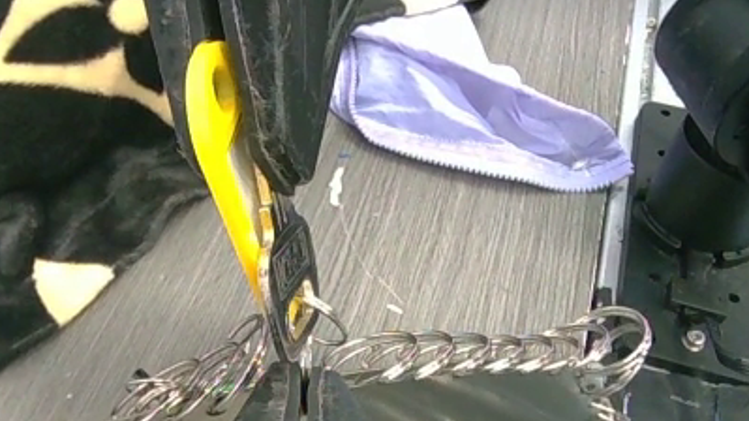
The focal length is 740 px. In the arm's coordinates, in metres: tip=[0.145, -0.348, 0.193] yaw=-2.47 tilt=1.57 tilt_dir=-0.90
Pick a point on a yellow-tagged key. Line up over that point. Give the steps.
Yellow-tagged key: pixel (211, 94)
Where the gripper would land: (298, 379)
Gap right in the picture: about -0.011 m
Gap up in the picture: about 0.000 m
Picture right, in the arm's axes = (cos(yaw), sin(yaw)) = (cos(-2.47), sin(-2.47)) = (-0.783, -0.622)
Picture up, in the arm's axes = (-sin(yaw), cos(yaw)) = (0.622, -0.783)
Move = gap right * picture right + gap up * picture up = -0.011 * (-0.783, -0.622) + 0.000 * (0.622, -0.783) = (0.009, 0.007) m
New position = tip + move = (0.145, -0.348) + (0.009, 0.007) = (0.154, -0.341) m
Distance to move = sqrt(0.009^2 + 0.007^2) = 0.011 m
Lined up already (within 0.02 m)? 0.011 < 0.02, so yes
